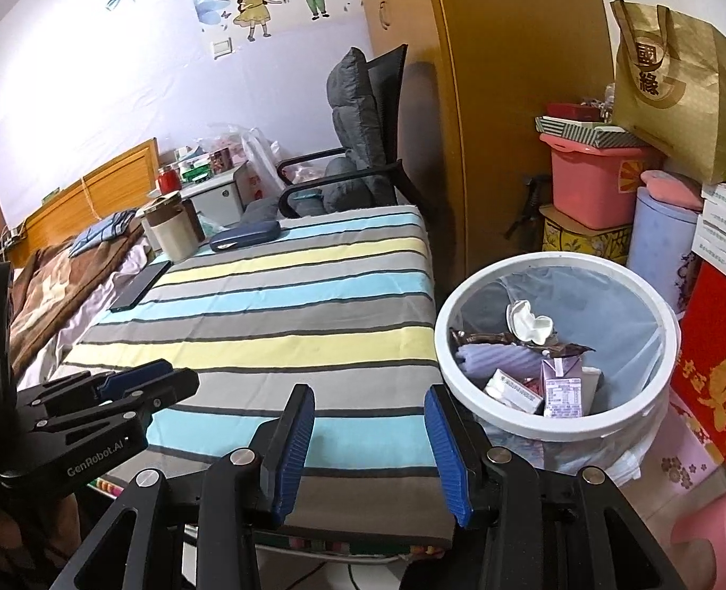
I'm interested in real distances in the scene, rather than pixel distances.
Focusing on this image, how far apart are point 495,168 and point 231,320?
684mm

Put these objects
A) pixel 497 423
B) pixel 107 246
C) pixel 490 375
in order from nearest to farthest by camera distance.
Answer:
1. pixel 497 423
2. pixel 490 375
3. pixel 107 246

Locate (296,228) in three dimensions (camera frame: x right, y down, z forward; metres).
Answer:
(-0.123, -0.124, 0.596)

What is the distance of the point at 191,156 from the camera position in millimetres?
1172

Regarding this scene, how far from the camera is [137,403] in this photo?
5.17 inches

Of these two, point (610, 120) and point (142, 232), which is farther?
point (142, 232)

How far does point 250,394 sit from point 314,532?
145mm

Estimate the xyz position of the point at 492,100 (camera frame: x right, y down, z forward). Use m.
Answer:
(0.298, -0.457, 0.620)

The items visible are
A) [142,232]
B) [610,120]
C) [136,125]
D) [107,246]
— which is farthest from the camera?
[136,125]

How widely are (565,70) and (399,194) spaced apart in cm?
58.3

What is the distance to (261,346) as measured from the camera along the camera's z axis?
1.077 ft

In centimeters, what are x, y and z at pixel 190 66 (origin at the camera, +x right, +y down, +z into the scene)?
(-78.0, -105.2, 105.8)

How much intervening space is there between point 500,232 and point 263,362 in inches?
28.68

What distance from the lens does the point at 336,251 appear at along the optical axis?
48.6 cm

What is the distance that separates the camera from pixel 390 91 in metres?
0.623

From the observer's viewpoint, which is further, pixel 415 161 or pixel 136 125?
pixel 136 125

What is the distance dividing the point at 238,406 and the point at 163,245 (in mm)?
471

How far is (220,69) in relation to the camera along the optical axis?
1.099 m

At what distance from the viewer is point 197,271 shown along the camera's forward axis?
0.529m

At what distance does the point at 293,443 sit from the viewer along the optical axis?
0.087 m

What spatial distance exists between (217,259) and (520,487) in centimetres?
59.1

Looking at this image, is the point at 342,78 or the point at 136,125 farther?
the point at 136,125

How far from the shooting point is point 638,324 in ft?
0.807
